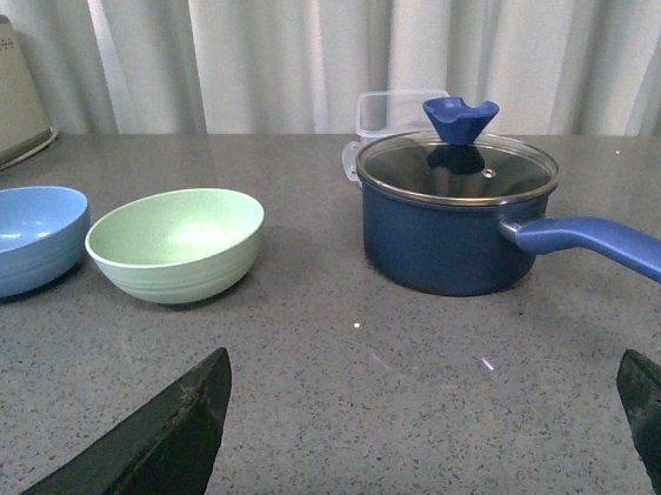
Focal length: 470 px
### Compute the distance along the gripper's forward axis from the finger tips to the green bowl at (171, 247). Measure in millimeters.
Approximately 300 millimeters

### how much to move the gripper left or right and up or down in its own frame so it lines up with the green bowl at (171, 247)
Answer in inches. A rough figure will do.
Left: 8 inches and down: 5 inches

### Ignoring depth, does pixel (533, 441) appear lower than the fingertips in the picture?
Yes

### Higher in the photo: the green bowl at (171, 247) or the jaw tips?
The green bowl at (171, 247)

